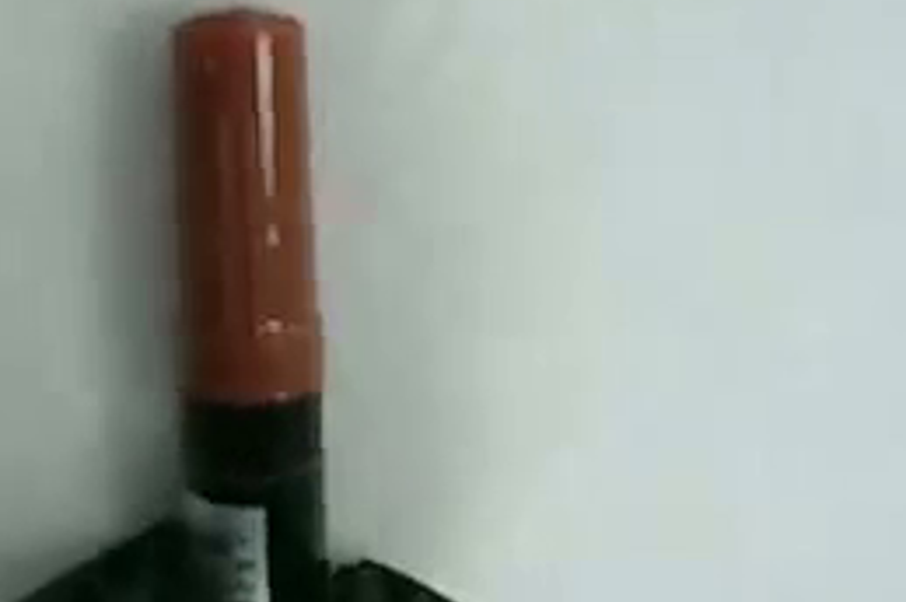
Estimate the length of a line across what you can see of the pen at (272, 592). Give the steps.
Real span ~ 1.1 cm
Edges: (196, 594), (326, 591)
Apparent span = sqrt((326 - 196)**2 + (594 - 591)**2) = 130 px
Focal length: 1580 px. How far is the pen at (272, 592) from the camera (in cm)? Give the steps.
Distance from the camera = focal length * real span / apparent span = 1580 * 1.1 / 130 = 13.4 cm
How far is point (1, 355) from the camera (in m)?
0.148
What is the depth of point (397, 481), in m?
0.157
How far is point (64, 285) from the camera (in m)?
0.147
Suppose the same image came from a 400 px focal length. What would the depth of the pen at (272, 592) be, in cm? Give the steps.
Distance from the camera = focal length * real span / apparent span = 400 * 1.1 / 130 = 3.4 cm
